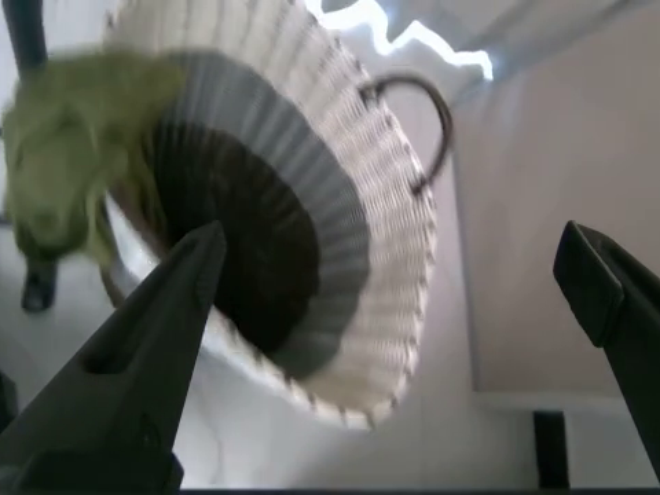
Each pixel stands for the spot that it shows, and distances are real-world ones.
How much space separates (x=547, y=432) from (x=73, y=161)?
1.203m

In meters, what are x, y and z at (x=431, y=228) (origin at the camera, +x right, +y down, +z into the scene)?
(0.120, -0.022, 0.523)

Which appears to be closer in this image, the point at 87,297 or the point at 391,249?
the point at 391,249

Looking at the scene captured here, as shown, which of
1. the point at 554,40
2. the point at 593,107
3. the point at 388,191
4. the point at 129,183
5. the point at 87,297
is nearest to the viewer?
the point at 129,183

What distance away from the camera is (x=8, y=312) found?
70.1 cm

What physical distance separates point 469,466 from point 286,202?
0.772 m

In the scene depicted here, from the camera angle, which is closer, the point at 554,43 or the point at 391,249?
the point at 391,249

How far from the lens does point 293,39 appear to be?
21.48 inches

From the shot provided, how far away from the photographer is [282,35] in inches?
21.67

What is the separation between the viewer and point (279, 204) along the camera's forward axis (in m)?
0.789

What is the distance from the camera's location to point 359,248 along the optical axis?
668mm

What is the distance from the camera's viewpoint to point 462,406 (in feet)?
3.461

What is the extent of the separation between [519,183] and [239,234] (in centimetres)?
66.3

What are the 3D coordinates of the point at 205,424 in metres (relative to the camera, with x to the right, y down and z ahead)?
(-0.218, 0.311, 0.794)

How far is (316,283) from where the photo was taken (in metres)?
0.764

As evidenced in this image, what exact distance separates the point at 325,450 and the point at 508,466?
527 millimetres

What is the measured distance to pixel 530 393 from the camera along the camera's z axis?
94.7cm

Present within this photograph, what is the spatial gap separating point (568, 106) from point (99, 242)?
96.5 centimetres

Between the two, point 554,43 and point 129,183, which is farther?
point 554,43

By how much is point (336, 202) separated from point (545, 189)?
555 millimetres

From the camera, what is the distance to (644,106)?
0.818 metres

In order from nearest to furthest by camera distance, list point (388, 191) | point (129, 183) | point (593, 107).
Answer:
point (129, 183) < point (388, 191) < point (593, 107)

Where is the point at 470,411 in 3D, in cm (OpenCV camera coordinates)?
(34.4, 40.1, 106.4)
